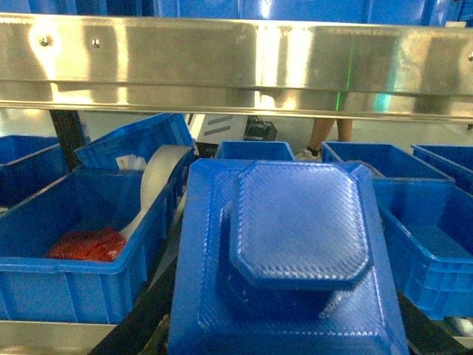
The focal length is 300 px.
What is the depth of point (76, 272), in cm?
55.2
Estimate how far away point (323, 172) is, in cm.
6.6
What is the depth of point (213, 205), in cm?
6.5
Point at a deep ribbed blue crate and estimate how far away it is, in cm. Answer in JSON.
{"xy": [140, 138], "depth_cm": 99.3}
